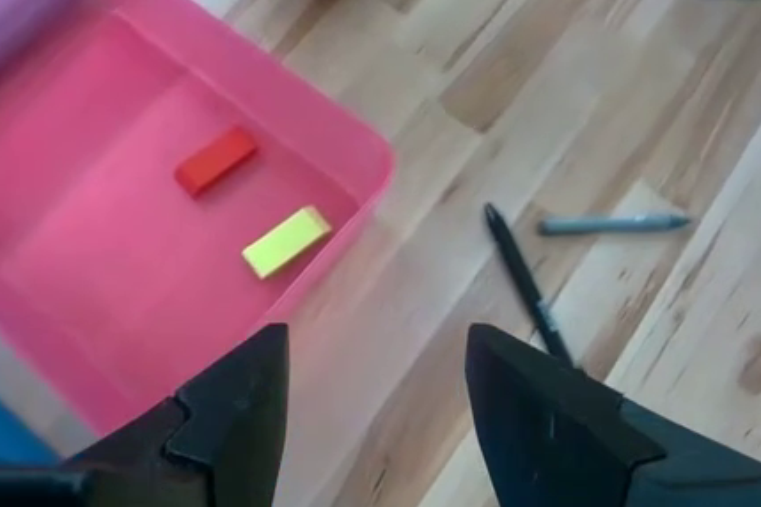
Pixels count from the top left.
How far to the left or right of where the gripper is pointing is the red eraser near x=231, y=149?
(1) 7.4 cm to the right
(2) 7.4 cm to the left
(2) 7.4 cm to the left
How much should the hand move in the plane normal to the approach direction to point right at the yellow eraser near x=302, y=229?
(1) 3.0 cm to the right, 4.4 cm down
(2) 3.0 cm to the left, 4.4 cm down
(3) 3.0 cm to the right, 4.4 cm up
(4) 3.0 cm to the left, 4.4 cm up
(2) 3.0 cm to the left, 4.4 cm down
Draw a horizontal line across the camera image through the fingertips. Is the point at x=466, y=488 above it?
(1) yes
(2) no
(2) no
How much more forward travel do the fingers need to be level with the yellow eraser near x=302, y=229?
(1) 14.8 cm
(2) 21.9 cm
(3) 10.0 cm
(2) 21.9 cm
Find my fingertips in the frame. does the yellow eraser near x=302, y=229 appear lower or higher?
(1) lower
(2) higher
(2) higher
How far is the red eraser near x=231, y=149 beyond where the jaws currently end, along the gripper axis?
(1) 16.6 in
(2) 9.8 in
(2) 9.8 in
